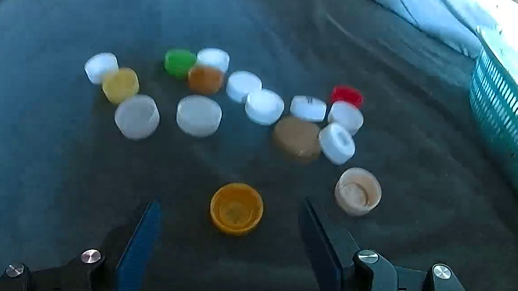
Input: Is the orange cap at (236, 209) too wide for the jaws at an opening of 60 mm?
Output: no
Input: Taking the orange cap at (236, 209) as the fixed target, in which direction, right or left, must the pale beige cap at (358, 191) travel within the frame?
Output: left
